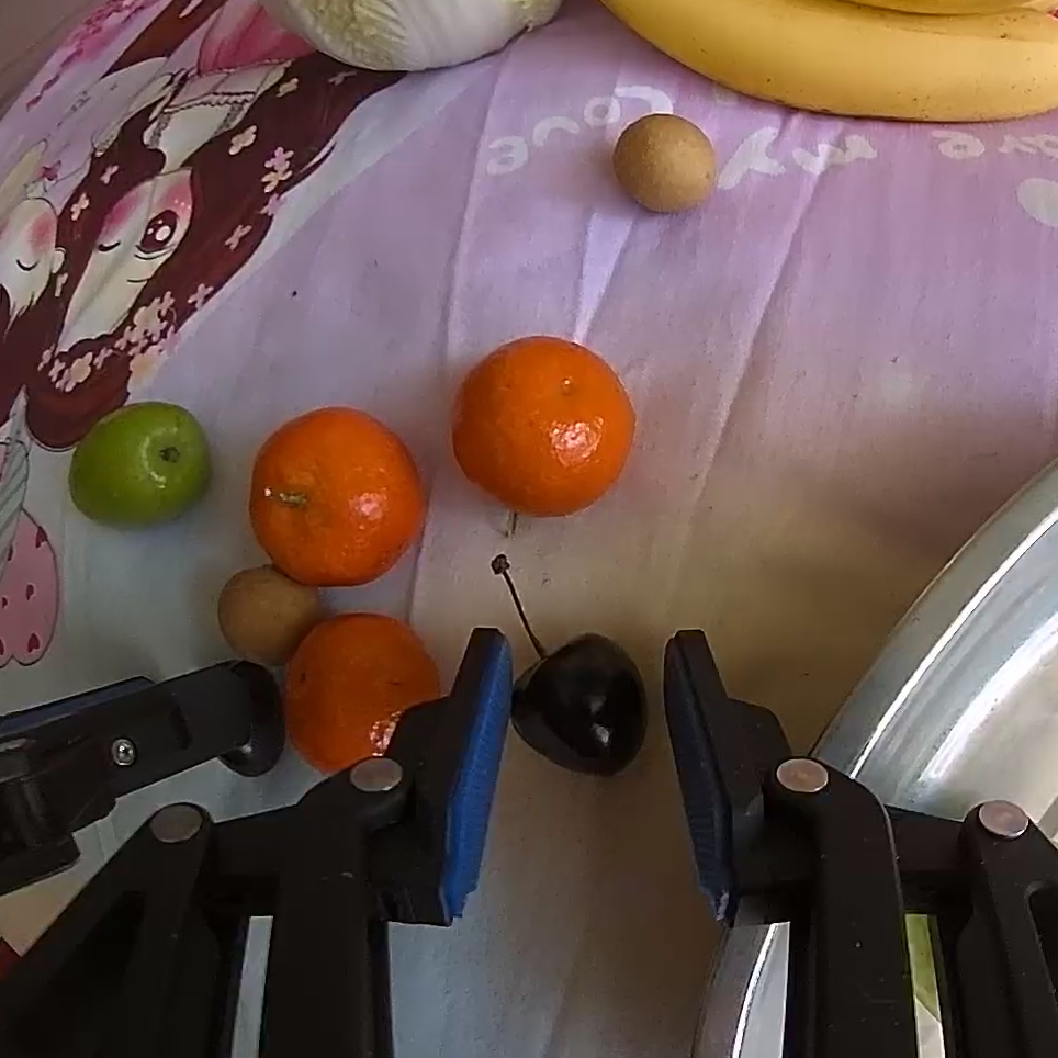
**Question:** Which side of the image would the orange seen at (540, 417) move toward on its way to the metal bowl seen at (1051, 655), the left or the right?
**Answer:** right

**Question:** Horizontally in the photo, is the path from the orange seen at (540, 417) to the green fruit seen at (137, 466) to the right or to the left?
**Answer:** left

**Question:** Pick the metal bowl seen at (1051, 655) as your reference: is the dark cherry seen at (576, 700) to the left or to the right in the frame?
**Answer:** left

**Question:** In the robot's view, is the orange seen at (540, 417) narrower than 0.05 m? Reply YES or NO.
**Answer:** YES

